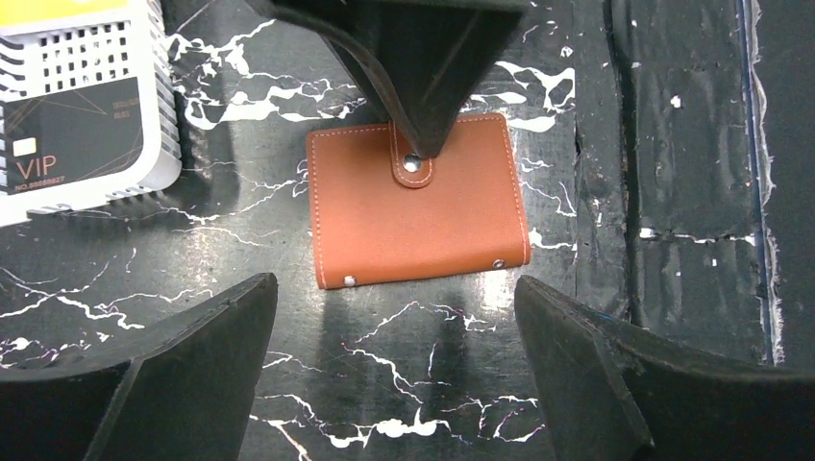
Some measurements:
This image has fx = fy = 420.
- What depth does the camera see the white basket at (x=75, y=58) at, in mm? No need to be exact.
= 231
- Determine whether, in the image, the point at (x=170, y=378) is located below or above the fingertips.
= below
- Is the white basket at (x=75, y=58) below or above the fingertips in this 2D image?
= above
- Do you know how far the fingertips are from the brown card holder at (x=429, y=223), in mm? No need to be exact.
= 63
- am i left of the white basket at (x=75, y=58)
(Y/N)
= N
